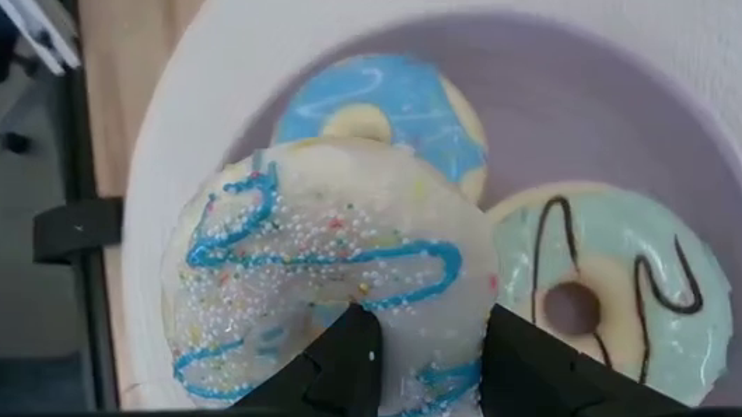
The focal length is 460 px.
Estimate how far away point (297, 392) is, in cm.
6.3
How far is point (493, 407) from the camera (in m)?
0.087
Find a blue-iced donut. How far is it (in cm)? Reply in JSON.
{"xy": [387, 105], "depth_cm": 14.5}
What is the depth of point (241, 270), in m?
0.097
